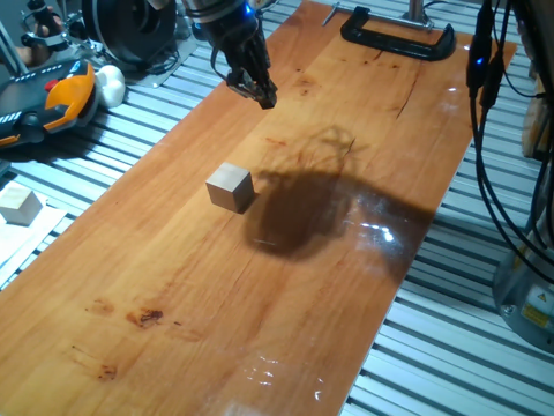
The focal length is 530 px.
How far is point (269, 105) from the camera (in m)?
0.840
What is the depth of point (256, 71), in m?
0.788
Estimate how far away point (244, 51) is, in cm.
76.8
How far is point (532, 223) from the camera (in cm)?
71.5
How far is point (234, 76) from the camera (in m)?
0.754
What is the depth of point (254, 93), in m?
0.789
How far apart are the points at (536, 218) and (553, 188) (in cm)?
4.5
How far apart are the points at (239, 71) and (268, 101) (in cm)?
7.6
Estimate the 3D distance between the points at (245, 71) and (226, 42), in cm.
5.5
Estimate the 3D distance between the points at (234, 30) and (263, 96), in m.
0.124
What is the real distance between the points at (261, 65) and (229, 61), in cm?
6.5
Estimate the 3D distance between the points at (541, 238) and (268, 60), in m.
0.483
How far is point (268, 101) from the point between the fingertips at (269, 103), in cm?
2.0
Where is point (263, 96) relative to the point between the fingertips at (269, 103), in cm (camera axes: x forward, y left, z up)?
-3.3, 0.5, 0.4
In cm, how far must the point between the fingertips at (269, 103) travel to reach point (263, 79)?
4.3
